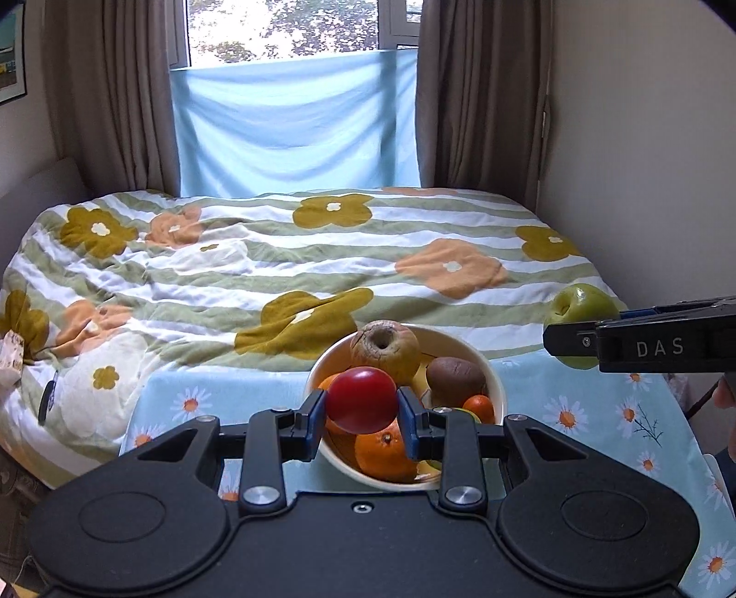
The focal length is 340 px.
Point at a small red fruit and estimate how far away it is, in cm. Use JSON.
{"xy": [361, 401], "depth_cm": 13.1}
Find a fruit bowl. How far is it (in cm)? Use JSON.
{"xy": [435, 343], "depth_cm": 38.5}
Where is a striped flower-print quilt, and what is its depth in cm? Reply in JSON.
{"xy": [121, 287], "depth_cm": 83.6}
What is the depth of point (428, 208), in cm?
110.9
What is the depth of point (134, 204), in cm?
114.6
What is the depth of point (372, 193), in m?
1.206
